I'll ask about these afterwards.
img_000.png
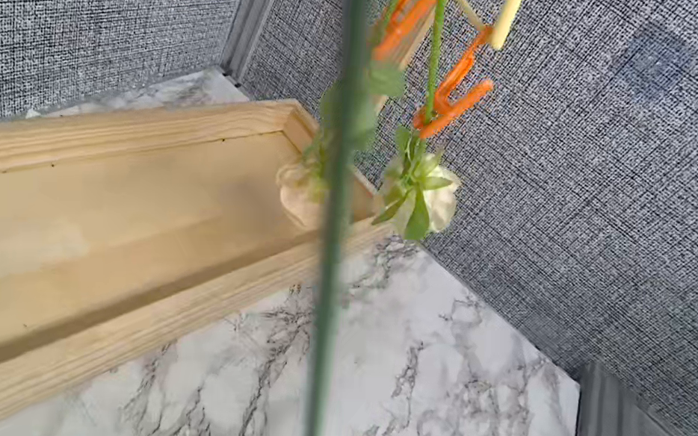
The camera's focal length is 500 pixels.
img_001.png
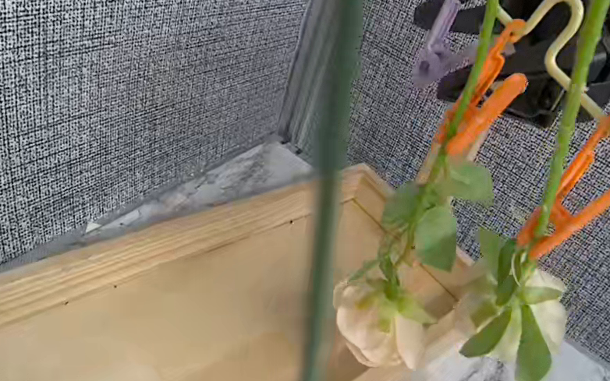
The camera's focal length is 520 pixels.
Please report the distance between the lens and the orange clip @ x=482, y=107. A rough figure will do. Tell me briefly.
31 centimeters from the camera.
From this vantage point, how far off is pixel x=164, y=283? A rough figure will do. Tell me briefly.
Approximately 51 centimeters.
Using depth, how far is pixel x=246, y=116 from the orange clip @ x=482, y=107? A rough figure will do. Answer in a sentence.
That's roughly 47 centimeters.
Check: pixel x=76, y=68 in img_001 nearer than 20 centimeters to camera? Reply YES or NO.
NO
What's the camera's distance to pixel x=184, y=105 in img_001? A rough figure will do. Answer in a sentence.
Its depth is about 61 centimeters.
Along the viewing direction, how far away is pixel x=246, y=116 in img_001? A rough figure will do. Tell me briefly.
Estimated at 74 centimeters.
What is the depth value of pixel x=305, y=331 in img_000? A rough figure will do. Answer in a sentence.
It's about 52 centimeters away.
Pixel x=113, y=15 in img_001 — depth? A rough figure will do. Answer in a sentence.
Pixel x=113, y=15 in img_001 sits about 47 centimeters away.
